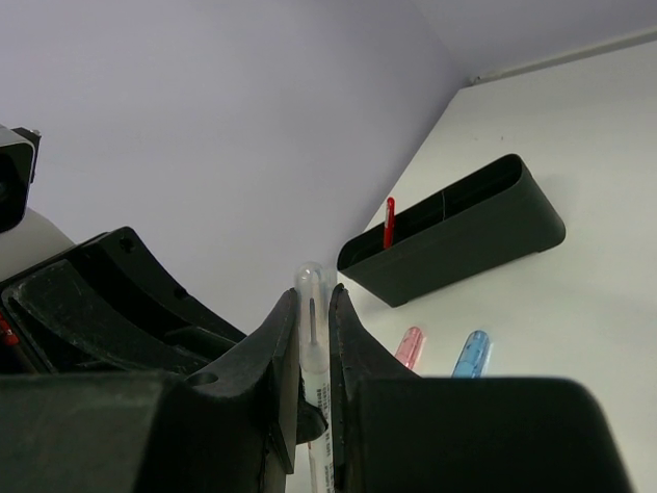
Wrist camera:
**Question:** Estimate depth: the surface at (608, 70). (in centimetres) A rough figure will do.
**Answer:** 51 centimetres

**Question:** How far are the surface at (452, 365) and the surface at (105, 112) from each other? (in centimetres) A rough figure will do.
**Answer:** 53 centimetres

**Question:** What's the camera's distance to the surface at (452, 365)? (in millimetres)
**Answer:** 420 millimetres

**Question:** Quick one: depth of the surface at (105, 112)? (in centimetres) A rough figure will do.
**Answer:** 54 centimetres

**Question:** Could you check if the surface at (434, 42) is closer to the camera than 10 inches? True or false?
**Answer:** False

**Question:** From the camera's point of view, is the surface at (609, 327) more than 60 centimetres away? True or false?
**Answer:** False

